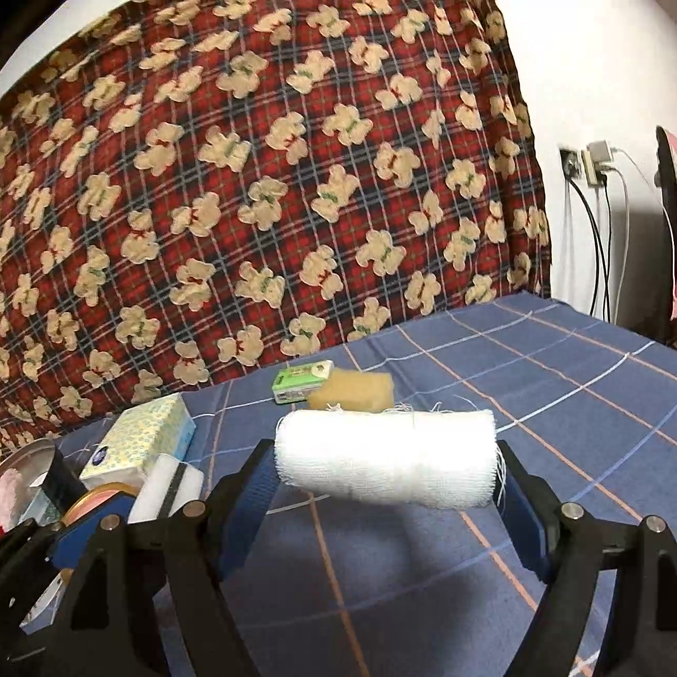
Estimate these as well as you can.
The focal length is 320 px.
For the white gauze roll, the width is 3.3 cm.
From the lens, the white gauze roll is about 10.0 cm away.
